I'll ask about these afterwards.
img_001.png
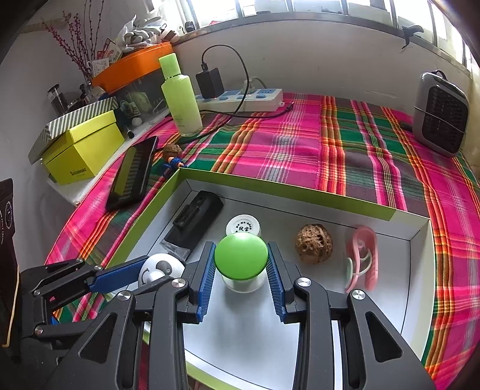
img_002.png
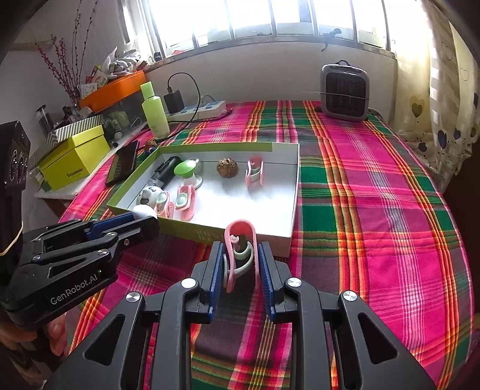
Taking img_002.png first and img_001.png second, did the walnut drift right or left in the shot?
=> right
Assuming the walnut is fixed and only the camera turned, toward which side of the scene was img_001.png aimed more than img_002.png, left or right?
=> left
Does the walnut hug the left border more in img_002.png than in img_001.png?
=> yes
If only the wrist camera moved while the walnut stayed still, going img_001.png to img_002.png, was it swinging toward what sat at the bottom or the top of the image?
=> the bottom
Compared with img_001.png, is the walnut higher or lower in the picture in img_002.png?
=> higher
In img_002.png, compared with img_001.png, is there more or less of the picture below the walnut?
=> more
